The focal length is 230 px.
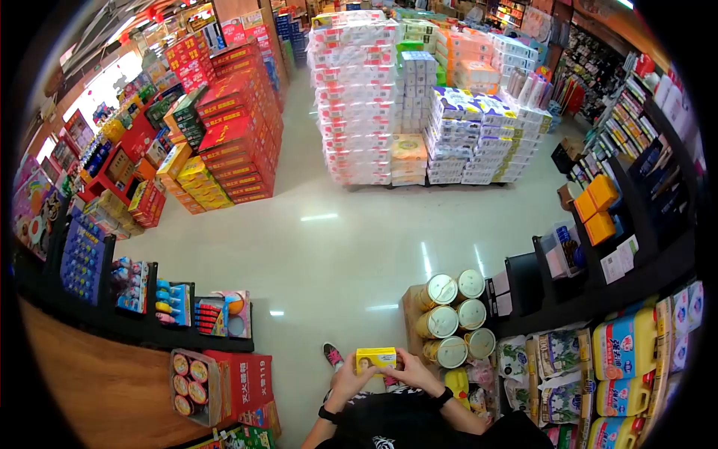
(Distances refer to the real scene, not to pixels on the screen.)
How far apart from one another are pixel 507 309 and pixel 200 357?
127.8 centimetres

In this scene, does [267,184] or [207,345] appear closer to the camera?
[207,345]

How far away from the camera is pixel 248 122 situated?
1360 millimetres

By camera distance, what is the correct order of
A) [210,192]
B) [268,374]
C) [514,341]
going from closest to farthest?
[514,341] < [268,374] < [210,192]

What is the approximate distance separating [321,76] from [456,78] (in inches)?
38.88

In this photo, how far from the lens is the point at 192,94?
125.3cm

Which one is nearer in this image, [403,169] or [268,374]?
[268,374]

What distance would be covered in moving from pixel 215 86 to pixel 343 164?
4.124ft

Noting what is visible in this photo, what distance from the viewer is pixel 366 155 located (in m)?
1.431

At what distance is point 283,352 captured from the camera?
1.304m

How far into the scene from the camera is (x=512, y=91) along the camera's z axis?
1131mm

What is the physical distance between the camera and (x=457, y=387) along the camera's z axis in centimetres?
94.4

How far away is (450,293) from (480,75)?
53.78 inches

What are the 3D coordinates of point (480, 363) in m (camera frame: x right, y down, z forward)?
(0.660, 0.757, 1.002)

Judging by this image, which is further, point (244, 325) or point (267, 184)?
point (267, 184)

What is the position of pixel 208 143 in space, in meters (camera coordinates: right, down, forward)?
(-1.098, -0.607, 1.285)

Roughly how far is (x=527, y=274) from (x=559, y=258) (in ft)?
0.614

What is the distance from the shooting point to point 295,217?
6.289 feet

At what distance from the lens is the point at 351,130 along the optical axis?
1.266 m

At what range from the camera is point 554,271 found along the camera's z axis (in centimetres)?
53.0

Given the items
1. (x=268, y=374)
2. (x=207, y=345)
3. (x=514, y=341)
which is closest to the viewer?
(x=514, y=341)

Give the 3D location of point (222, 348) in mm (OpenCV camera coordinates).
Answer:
(-841, 722, 1060)

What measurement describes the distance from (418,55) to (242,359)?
78.97 inches
